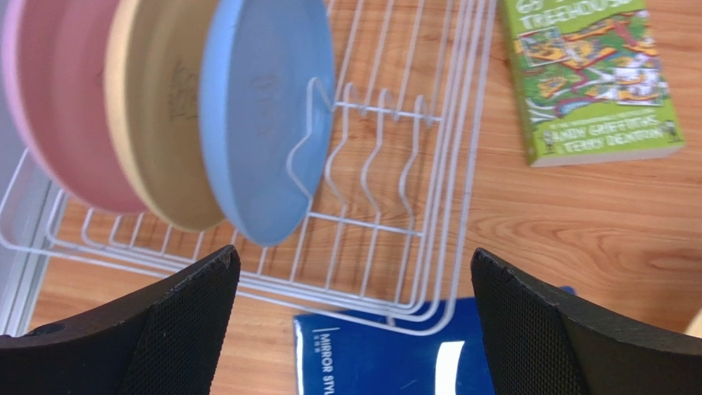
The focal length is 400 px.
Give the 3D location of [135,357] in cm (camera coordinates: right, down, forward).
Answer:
(-4.3, 3.2, 8.0)

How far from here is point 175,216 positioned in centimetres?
26.2

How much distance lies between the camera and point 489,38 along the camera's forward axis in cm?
42.0

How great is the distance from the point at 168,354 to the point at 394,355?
0.269m

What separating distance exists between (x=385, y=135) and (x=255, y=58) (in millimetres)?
164

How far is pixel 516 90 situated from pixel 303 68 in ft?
0.695

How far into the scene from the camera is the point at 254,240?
0.263 m

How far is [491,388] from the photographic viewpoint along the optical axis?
0.324 m

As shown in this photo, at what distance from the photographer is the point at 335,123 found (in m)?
0.402

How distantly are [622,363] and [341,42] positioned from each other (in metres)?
0.416

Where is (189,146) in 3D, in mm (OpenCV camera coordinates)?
(-116, -36, 288)

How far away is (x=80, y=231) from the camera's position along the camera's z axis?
385 millimetres

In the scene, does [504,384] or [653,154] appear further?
[653,154]

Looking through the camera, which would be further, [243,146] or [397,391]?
[397,391]

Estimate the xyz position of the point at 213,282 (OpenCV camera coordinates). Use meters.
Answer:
(-0.042, 0.026, 0.122)

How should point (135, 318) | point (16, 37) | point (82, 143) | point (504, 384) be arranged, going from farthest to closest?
point (82, 143)
point (16, 37)
point (504, 384)
point (135, 318)

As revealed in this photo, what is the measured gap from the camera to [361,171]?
387 mm

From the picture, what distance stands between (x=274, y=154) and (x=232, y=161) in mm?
93

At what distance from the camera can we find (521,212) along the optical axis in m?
0.367

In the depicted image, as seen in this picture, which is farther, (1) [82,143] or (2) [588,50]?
(2) [588,50]

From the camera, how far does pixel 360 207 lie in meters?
0.377

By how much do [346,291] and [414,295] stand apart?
0.061 meters

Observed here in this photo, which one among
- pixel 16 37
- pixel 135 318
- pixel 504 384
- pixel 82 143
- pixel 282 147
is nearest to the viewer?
pixel 135 318
